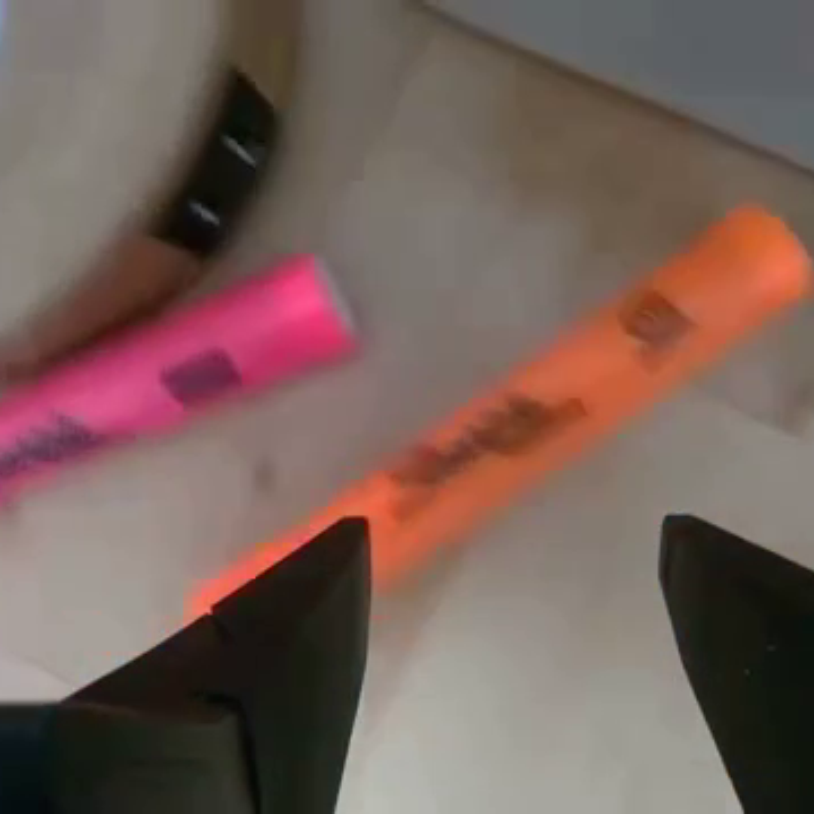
- To narrow the gap to the orange marker seen at [505, 430], which vertical direction should the gripper move in the picture?
- Up
- To end up at the orange marker seen at [505, 430], should the pink marker seen at [39, 453] be nudged left or right?
- Right
